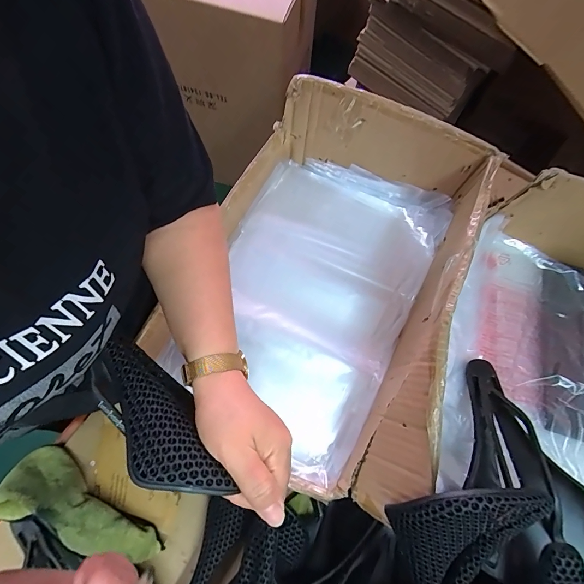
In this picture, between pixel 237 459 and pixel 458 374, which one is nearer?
pixel 237 459

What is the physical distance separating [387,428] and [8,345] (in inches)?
13.05

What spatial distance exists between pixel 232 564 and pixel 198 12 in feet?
4.145

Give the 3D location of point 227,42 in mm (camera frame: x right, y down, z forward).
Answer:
(-185, -711, 956)

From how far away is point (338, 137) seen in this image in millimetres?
476

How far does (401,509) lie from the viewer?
0.919 feet

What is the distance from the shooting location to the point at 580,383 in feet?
1.374

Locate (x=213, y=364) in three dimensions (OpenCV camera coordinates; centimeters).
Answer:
(-6.5, 6.0, 27.7)

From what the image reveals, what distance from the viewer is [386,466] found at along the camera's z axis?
34.3cm

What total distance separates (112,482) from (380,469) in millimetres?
364

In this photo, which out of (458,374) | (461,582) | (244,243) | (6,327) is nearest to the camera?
(6,327)

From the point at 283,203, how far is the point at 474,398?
15.17 inches

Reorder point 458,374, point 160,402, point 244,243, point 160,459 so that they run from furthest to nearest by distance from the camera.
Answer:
point 244,243 → point 458,374 → point 160,402 → point 160,459

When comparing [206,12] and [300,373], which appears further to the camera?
[206,12]

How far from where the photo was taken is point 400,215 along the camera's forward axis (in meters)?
0.527

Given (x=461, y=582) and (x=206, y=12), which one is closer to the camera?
(x=461, y=582)

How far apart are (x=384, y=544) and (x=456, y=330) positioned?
10.75 inches

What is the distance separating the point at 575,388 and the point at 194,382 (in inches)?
18.05

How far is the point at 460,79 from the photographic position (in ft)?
2.244

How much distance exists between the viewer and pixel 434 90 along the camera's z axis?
28.02 inches

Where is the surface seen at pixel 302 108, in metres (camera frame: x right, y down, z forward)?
(0.013, -0.243, 0.444)

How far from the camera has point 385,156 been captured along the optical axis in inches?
18.39

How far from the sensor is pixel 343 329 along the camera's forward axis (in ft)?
1.556
